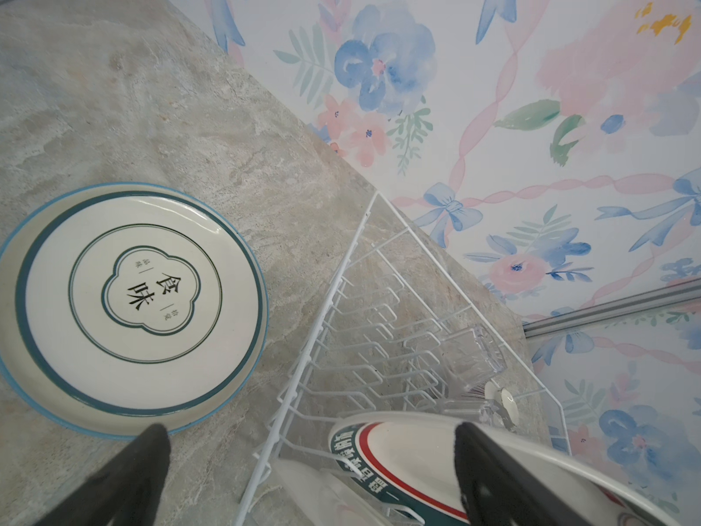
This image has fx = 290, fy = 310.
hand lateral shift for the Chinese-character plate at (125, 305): left 15.4 cm
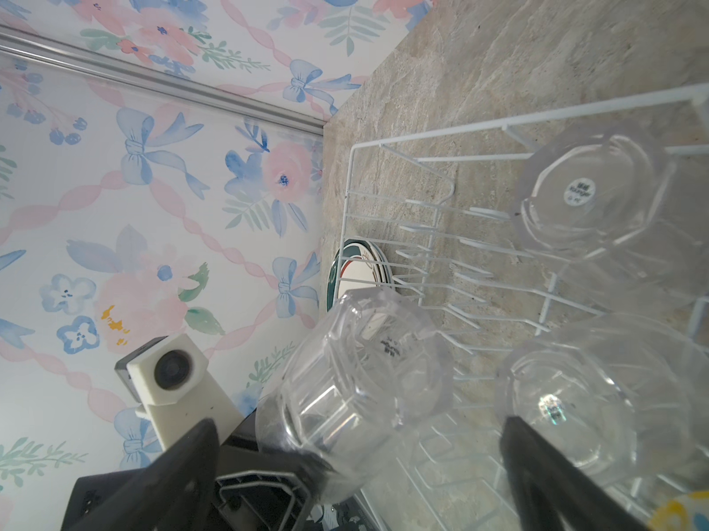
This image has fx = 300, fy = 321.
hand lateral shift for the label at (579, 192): right 10.8 cm
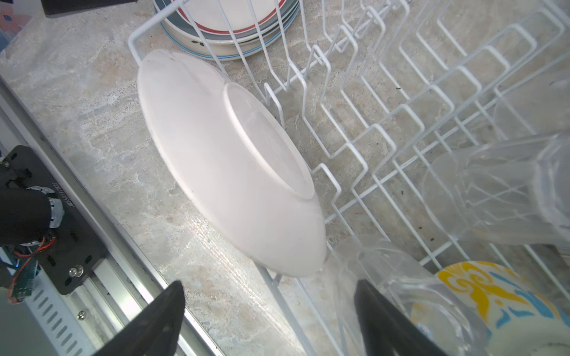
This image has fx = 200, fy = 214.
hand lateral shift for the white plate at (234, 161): left 1.6 cm
